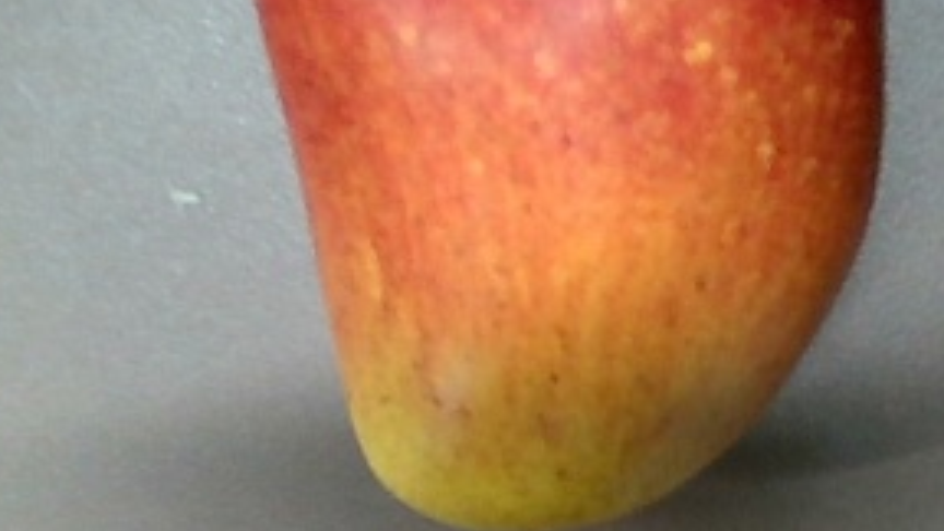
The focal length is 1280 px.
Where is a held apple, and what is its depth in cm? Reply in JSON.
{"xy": [565, 83], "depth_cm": 10.7}
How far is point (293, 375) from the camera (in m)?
0.17
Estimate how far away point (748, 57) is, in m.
0.11
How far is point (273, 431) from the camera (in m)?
0.17
